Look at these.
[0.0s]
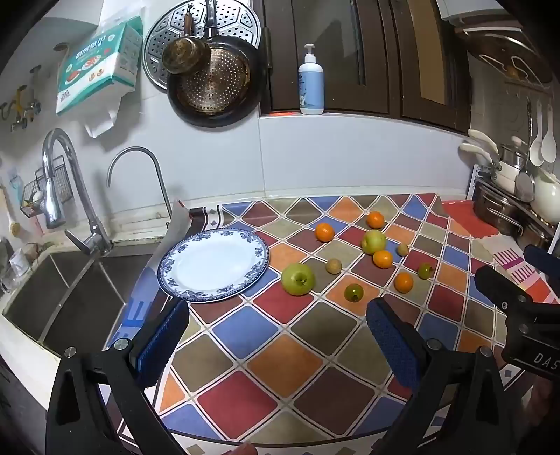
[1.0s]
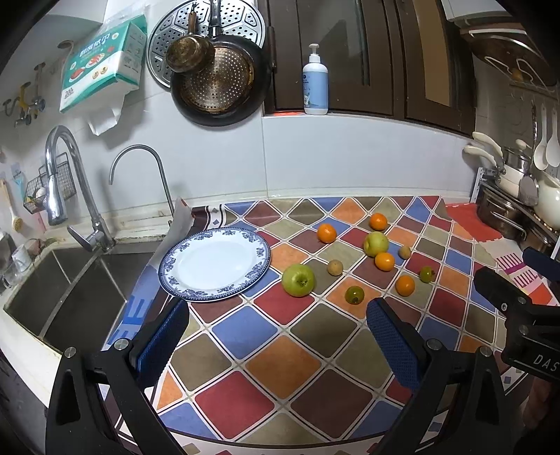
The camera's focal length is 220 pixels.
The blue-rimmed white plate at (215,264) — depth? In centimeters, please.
39.8

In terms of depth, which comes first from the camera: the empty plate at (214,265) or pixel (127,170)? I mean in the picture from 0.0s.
empty plate at (214,265)

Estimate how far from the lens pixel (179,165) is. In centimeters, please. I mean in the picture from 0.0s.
49.0

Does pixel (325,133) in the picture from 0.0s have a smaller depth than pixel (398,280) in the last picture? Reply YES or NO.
NO

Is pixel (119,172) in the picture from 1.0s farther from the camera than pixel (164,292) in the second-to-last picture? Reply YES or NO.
YES

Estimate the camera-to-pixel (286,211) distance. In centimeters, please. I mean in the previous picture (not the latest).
53.9

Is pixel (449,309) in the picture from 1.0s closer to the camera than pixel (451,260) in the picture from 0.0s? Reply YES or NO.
YES

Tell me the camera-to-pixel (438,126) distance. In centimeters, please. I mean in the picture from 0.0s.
49.6

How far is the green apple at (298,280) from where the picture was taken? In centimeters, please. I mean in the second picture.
30.4

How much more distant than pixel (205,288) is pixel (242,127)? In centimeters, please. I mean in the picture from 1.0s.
11.1

